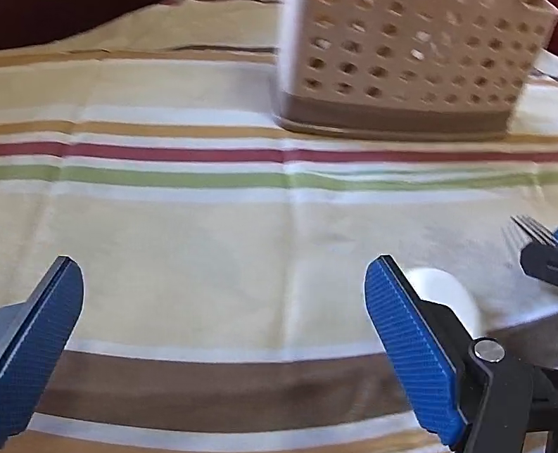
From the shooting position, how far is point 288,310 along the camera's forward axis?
193 millimetres

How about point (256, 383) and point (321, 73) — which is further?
point (321, 73)

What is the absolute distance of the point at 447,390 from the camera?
0.08 metres

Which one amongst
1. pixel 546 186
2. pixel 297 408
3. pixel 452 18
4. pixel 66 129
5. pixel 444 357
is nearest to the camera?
pixel 444 357

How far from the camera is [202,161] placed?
0.24 meters

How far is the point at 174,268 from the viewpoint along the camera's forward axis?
0.20 metres

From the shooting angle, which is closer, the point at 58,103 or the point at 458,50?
the point at 458,50

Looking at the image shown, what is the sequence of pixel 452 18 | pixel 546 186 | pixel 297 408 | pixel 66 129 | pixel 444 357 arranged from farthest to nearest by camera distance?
1. pixel 546 186
2. pixel 66 129
3. pixel 452 18
4. pixel 297 408
5. pixel 444 357

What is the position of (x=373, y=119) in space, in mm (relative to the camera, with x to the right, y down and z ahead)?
(62, -67, 270)

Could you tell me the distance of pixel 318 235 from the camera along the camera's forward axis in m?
0.22

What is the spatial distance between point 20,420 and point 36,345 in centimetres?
1.9

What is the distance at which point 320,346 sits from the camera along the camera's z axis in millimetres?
183

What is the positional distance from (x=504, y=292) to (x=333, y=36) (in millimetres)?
170

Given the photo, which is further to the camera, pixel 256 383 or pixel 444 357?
pixel 256 383

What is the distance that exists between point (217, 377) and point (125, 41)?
0.33 metres

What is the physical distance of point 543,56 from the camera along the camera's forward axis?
46.9 centimetres

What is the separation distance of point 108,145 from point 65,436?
0.17 meters

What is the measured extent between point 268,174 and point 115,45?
0.766ft

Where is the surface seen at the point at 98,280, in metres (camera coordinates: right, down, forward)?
(-0.082, 0.027, 0.187)

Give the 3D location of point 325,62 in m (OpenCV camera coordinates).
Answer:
(0.029, -0.094, 0.239)

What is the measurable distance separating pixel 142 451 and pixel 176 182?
14.2 centimetres

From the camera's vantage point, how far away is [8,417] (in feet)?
0.22

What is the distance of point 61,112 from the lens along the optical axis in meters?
0.26
